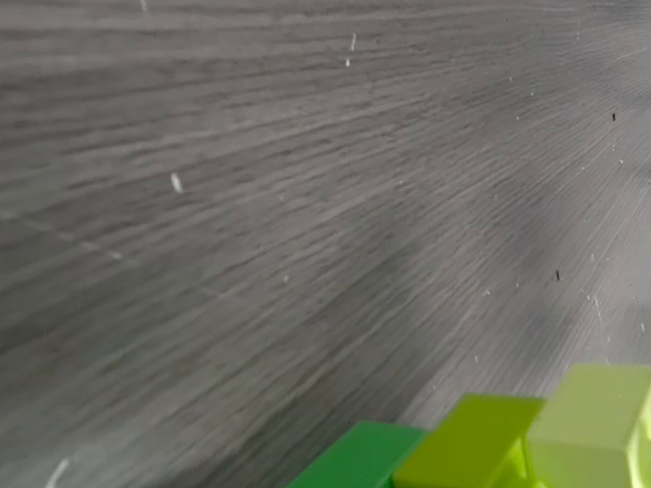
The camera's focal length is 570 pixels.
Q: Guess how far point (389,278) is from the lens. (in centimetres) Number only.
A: 11.9
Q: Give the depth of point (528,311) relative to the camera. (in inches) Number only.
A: 7.0
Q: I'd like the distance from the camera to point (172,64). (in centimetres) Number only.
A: 8.3
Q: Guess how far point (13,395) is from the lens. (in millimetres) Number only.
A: 67
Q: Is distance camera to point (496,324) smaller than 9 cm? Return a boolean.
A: false
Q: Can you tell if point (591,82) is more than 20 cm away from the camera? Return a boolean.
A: true
